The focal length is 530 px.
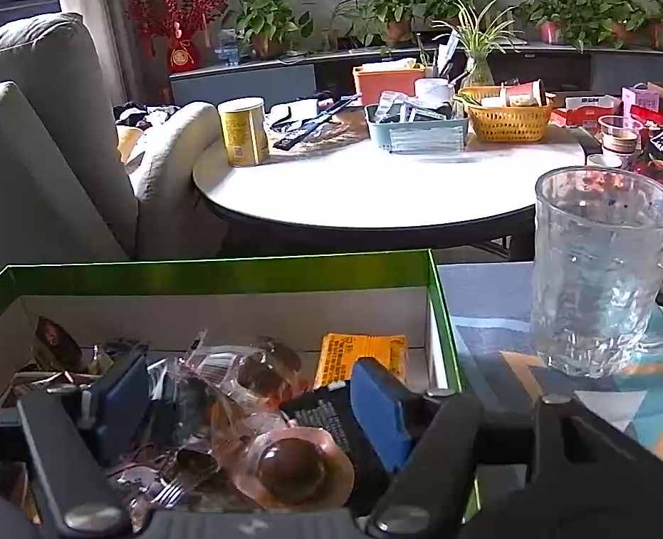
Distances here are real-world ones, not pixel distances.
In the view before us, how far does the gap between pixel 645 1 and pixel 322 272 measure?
9.362 feet

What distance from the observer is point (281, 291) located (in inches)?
11.96

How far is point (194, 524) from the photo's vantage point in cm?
5.5

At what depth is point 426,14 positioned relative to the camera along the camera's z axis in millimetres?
2197

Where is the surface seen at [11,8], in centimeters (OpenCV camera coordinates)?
(-124.3, -104.2, 163.6)

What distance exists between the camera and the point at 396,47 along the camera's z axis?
2.234m

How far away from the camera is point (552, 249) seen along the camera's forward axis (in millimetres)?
263

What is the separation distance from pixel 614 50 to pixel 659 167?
1756mm

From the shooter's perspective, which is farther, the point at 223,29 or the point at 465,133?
the point at 223,29

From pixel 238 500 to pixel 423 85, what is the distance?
1016mm

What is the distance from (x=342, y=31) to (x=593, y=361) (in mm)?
2364

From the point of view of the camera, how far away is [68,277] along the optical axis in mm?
308

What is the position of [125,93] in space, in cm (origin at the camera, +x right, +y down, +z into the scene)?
(-93.6, -81.3, 221.8)

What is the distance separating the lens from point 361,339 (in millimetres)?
274

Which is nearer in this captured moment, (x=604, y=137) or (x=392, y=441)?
(x=392, y=441)

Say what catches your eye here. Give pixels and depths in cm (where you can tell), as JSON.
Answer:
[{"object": "box", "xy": [215, 270], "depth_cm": 30.0}, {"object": "brown egg", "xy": [290, 469], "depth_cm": 18.3}, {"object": "glass mug", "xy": [600, 263]}]

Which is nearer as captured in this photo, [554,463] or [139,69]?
[554,463]

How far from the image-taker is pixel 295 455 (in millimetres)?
185
